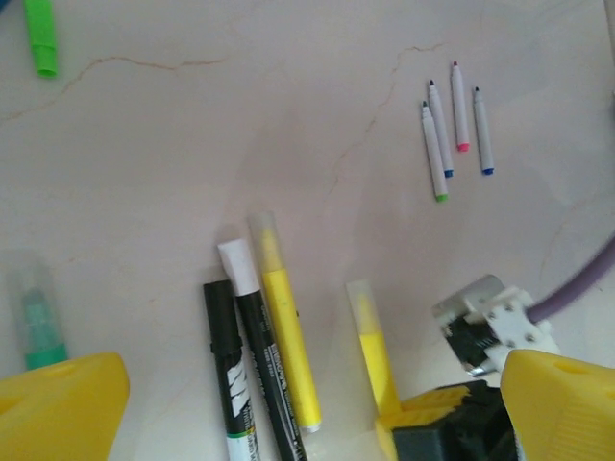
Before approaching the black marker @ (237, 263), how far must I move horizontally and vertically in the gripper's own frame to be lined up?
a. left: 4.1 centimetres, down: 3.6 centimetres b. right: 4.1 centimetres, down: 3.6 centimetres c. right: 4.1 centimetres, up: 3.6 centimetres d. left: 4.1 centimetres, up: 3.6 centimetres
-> a.
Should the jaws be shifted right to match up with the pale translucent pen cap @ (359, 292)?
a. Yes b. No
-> a.
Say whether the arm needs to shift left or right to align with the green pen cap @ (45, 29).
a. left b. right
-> a.
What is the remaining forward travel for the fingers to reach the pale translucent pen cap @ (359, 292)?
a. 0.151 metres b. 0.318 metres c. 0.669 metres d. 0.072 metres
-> a.
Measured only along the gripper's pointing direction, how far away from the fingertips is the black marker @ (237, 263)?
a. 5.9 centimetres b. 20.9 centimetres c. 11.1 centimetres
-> c.
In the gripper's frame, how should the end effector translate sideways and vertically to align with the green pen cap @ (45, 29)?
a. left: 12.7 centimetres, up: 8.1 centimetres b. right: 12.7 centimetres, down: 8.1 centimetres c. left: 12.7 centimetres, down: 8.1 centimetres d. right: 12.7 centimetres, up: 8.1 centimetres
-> a.
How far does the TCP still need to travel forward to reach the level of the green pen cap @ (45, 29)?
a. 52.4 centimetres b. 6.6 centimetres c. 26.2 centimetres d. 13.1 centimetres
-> d.
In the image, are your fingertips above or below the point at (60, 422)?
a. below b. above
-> b.
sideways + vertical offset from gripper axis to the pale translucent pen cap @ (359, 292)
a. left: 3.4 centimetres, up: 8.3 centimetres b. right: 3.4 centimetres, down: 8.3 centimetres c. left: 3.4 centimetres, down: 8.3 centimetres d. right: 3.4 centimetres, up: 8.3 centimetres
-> b.
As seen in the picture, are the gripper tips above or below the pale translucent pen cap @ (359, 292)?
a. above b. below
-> b.
